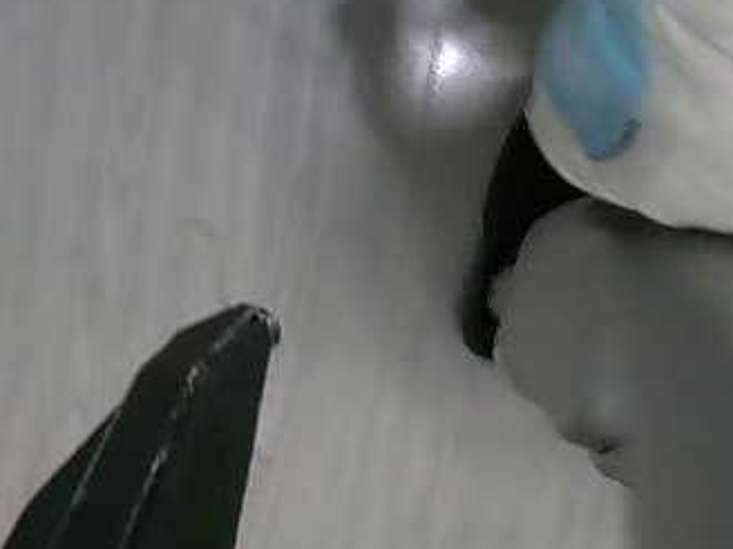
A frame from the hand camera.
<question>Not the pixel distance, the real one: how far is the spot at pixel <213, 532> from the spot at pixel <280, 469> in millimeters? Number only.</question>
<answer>664</answer>
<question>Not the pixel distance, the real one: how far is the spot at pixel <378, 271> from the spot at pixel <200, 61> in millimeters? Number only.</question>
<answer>201</answer>
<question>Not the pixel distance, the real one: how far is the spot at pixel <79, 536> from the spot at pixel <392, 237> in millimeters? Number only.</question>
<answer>609</answer>
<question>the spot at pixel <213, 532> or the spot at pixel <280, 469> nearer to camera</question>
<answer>spot at pixel <213, 532></answer>
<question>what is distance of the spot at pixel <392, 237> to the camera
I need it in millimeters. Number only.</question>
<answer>681</answer>
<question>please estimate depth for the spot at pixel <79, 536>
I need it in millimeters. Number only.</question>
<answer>75</answer>
